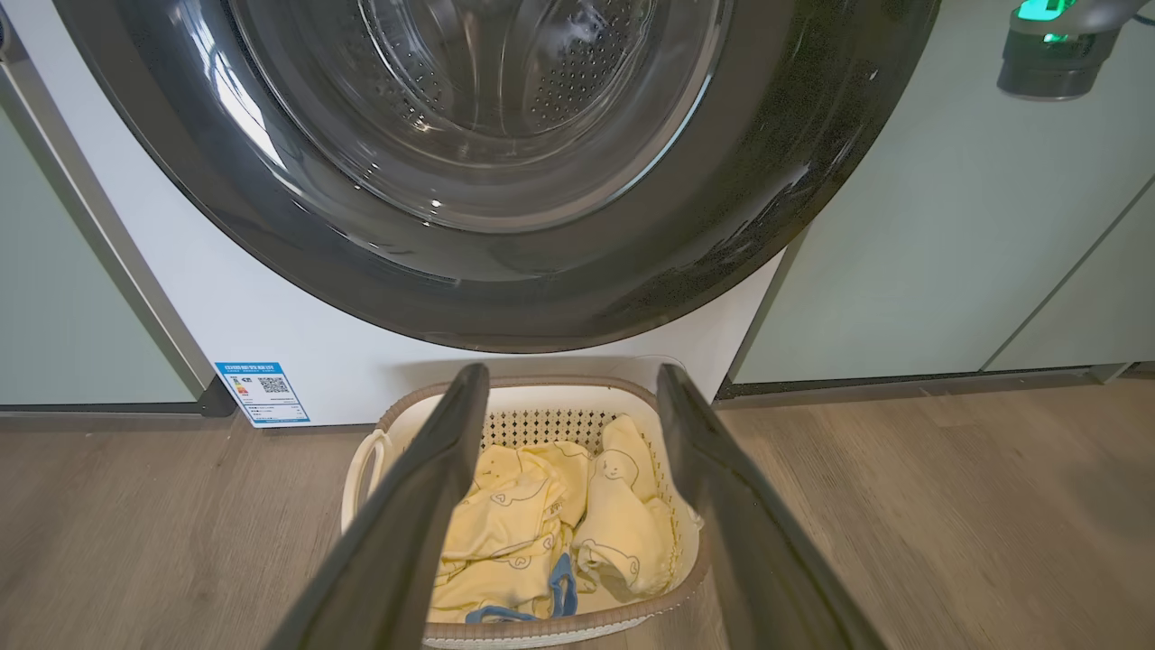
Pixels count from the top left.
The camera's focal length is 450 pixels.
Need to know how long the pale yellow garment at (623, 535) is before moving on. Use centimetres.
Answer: 16.6
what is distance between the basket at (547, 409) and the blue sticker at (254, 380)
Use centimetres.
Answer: 32.4
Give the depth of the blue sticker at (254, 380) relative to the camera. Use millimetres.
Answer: 482
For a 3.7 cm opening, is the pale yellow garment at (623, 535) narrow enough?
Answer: No.
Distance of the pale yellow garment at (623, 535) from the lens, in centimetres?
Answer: 38.8
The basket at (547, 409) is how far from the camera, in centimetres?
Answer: 50.5
